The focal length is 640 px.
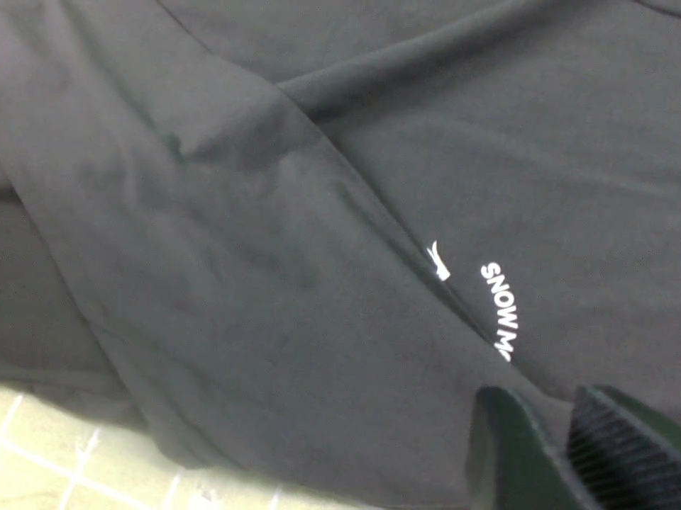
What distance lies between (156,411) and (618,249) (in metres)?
0.233

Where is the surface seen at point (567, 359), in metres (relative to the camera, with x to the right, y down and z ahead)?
(0.103, 0.048, 0.297)

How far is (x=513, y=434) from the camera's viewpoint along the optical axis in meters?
0.094

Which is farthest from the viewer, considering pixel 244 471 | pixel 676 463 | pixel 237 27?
pixel 237 27

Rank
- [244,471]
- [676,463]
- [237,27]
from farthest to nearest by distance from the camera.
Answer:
[237,27]
[244,471]
[676,463]

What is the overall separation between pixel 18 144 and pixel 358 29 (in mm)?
211

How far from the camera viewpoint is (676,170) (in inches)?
12.93

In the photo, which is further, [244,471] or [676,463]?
[244,471]

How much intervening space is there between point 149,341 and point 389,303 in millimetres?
119

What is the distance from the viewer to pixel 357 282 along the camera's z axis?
1.040ft

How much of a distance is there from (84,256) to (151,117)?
9.1 cm

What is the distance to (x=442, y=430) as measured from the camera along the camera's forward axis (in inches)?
11.28

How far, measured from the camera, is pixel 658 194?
1.064ft

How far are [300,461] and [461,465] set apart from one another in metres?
0.071

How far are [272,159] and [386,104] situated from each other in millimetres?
69

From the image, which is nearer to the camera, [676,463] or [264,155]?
[676,463]

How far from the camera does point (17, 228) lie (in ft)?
1.161

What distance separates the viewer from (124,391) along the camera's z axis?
1.015 ft

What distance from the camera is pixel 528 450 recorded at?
90 mm

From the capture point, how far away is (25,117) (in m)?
0.387

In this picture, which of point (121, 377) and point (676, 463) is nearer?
point (676, 463)

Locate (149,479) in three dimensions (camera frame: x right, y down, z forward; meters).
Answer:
(-0.089, 0.105, 0.294)

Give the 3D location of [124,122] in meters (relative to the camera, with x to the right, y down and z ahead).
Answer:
(-0.124, -0.077, 0.367)
